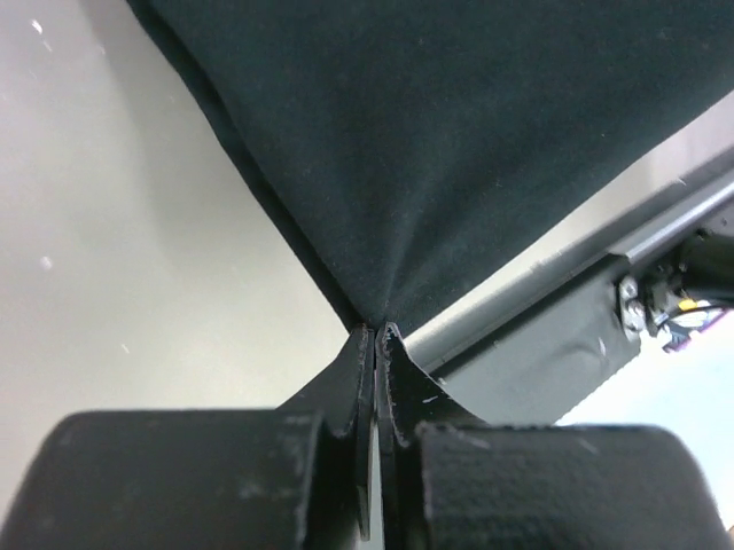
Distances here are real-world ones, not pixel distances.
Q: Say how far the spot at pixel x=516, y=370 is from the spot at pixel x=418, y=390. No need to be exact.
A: Best guess: 12 in.
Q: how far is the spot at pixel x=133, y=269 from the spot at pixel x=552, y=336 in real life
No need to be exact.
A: About 12 in, straight-line.
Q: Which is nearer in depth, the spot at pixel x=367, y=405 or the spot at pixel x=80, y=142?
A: the spot at pixel x=367, y=405
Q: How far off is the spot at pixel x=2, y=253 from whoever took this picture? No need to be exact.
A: Its depth is about 7 in.
